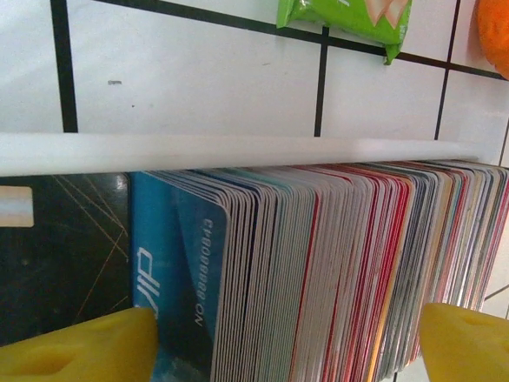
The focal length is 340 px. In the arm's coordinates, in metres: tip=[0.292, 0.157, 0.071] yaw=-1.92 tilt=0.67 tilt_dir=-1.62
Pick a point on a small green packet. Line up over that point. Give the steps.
Small green packet: at (347, 3)
Going straight down, the gripper lands at: (283, 320)
Gap right in the image: about 0.062 m
Gap up in the image: about 0.093 m
Image right, in the arm's axes = (cos(yaw), sin(yaw)) = (cos(-1.92), sin(-1.92)) = (-0.342, -0.940)
Image up, in the arm's axes = (-sin(yaw), cos(yaw)) = (0.940, -0.342)
Move = gap right * image right + gap up * image up = 0.062 * (-0.342, -0.940) + 0.093 * (0.940, -0.342) = (0.066, -0.090) m
New position = tip + move = (0.292, 0.157) + (0.066, -0.090) = (0.358, 0.067) m
Distance to move = sqrt(0.066^2 + (-0.090)^2) = 0.112 m
Lined up before the move (within 0.02 m)? 0.112 >= 0.02, so no
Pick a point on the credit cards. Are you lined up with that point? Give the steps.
Credit cards: at (347, 261)
Going straight down, the gripper lands at: (283, 320)
Gap right in the image: about 0.024 m
Gap up in the image: about 0.011 m
Image right, in the arm's axes = (cos(yaw), sin(yaw)) = (cos(-1.92), sin(-1.92)) = (-0.342, -0.940)
Image up, in the arm's axes = (-sin(yaw), cos(yaw)) = (0.940, -0.342)
Move = gap right * image right + gap up * image up = 0.024 * (-0.342, -0.940) + 0.011 * (0.940, -0.342) = (0.002, -0.026) m
New position = tip + move = (0.292, 0.157) + (0.002, -0.026) = (0.294, 0.131) m
Distance to move = sqrt(0.002^2 + (-0.026)^2) = 0.026 m
Lined up (within 0.02 m)? 0.026 >= 0.02, so no
